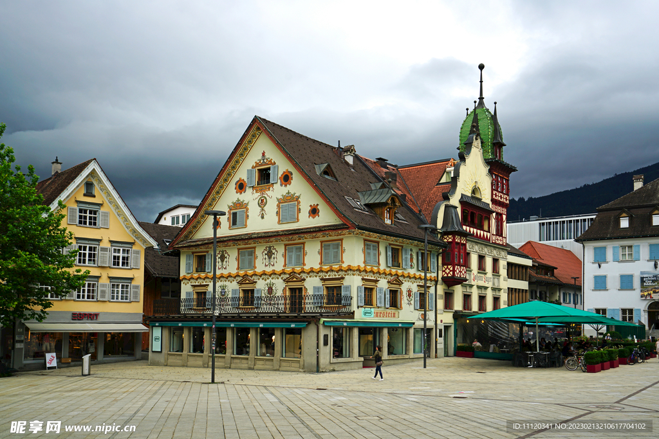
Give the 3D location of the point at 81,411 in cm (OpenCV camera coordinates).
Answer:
(-783, 605, 2019)

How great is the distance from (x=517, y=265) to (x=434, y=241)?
2005 cm

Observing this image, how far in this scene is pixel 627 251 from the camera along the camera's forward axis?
63188mm

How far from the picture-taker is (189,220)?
161ft

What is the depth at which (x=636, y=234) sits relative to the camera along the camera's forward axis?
2445 inches

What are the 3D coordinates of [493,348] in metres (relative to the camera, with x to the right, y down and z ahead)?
(12.54, 9.87, 48.81)

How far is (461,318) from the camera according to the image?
50.9 m

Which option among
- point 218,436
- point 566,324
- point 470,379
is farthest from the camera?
point 566,324

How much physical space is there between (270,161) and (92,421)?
28.7 m

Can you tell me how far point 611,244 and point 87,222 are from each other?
49264mm

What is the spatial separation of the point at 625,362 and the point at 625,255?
2562 centimetres

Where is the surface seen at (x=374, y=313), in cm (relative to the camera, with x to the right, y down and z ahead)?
(290, 600, 4088)

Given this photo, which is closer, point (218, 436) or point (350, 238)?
point (218, 436)

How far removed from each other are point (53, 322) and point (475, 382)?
97.3 ft

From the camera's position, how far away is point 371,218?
139 ft

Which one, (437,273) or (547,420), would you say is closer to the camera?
(547,420)

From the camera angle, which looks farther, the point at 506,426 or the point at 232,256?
the point at 232,256

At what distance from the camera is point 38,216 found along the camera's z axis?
1454 inches

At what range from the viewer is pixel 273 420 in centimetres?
1792

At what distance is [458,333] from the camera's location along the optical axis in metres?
50.9

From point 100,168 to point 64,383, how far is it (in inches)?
810

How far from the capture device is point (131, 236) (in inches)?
1950

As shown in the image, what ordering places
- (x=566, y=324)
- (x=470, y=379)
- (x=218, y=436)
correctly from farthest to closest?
1. (x=566, y=324)
2. (x=470, y=379)
3. (x=218, y=436)
